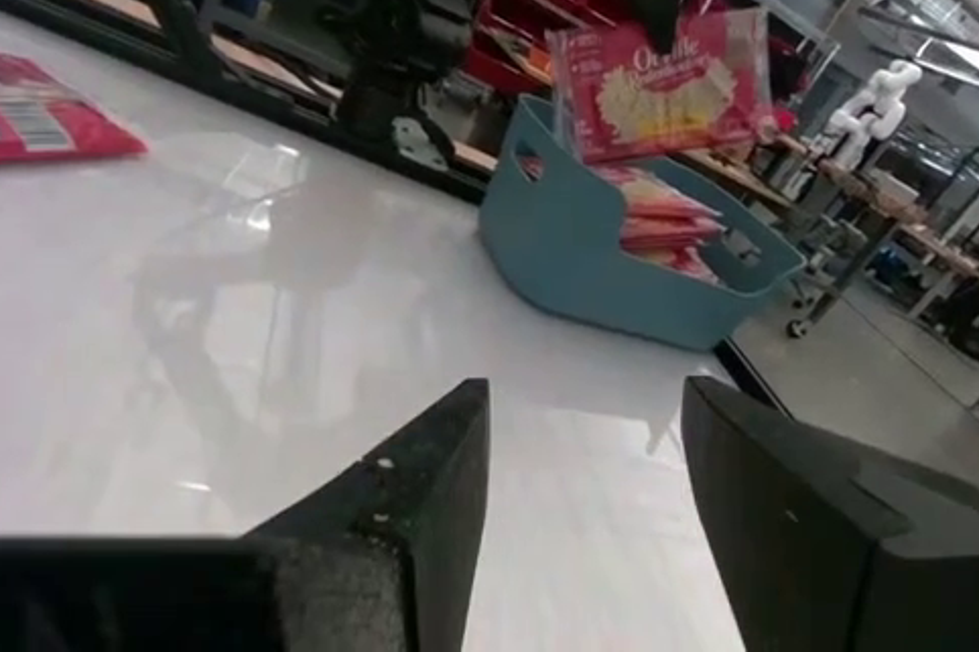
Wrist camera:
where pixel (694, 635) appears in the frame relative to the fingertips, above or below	below
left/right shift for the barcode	11.0 inches left
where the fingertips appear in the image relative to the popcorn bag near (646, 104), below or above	below
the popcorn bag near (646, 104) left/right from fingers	3.4 inches right
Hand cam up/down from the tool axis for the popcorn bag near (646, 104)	up
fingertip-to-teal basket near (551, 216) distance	14.9 inches
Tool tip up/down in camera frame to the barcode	up
